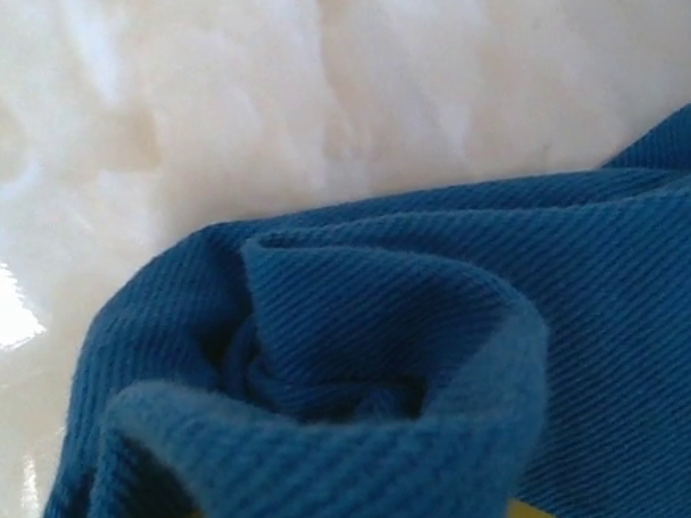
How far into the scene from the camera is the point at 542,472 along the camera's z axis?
0.107 meters

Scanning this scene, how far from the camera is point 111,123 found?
11.7cm

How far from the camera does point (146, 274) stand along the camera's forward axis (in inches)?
4.17

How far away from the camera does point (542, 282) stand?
0.102 metres

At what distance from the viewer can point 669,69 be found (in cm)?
11.4

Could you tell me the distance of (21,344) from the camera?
0.122 m

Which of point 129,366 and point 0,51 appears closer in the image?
point 129,366

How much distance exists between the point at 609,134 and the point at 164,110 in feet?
0.272

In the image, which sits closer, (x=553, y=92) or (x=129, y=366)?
(x=129, y=366)

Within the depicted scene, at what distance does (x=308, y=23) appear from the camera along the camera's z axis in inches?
4.52

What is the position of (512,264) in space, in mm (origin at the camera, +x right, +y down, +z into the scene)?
(27, 1, 101)

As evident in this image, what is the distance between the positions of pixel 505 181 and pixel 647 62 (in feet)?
0.113

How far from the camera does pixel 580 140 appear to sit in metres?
0.115

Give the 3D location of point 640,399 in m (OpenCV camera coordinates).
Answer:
(0.051, 0.024, 0.105)

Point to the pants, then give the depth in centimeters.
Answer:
(396, 356), 9.7 centimeters

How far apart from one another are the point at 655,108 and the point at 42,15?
0.376ft
